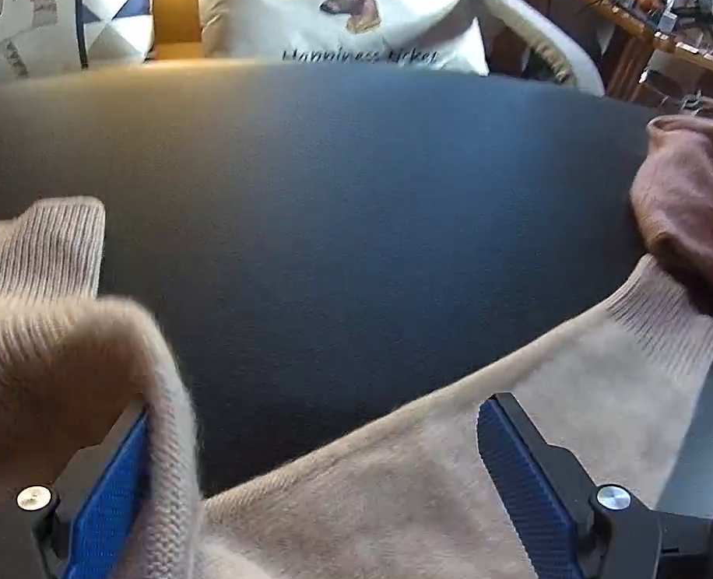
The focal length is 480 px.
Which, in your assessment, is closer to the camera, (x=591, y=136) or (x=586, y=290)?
(x=586, y=290)

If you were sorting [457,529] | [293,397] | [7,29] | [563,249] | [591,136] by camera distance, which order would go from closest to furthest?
[457,529]
[293,397]
[563,249]
[591,136]
[7,29]

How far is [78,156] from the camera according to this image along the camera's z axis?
0.935 feet

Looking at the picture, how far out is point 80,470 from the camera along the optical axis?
0.08 metres

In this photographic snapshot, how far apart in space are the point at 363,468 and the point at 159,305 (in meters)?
0.13

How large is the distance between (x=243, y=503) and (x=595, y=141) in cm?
43.3

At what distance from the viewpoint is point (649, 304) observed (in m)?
0.28

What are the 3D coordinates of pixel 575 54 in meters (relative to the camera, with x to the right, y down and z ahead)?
(0.336, -0.347, 0.601)

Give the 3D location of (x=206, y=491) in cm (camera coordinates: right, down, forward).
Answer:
(-6.0, 8.4, 17.7)

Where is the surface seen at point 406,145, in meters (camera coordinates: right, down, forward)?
(0.038, -0.107, 0.344)

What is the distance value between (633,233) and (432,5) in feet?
1.96

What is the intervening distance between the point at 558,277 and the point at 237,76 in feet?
1.00

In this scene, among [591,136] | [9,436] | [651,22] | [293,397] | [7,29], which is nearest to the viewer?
[9,436]

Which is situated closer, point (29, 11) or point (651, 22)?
point (29, 11)

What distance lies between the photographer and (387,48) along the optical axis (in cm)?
72.5

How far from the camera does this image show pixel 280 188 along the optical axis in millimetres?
293

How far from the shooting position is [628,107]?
494mm

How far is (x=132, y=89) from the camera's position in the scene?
0.34m

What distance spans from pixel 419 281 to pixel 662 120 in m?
0.33

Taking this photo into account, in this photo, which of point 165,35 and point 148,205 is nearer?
point 148,205

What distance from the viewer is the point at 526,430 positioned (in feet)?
0.33

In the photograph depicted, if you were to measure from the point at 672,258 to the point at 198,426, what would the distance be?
339mm

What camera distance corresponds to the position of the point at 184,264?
245 mm
